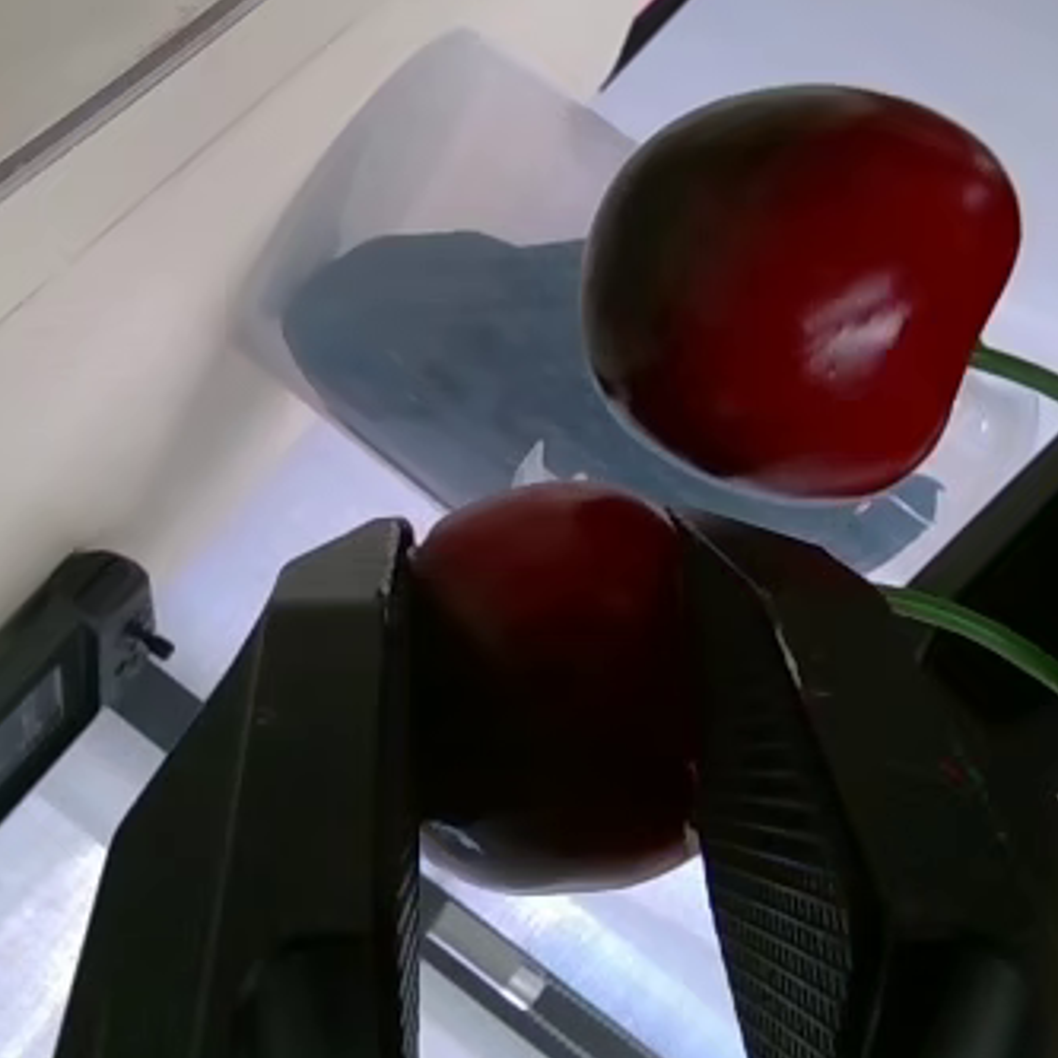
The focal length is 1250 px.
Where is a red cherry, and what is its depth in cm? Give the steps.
Location: (799, 258)
Edge pixels: (706, 471), (870, 92)
Apparent span = √((870 − 706)² + (471 − 92)²) = 413 px
Physical span ≈ 3.0 cm
Distance from the camera = focal length × physical span / apparent span = 1250 × 3.0 / 413 = 9.1 cm
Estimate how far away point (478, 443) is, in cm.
43.6
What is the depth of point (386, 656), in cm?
7.4
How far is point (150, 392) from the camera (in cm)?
43.7
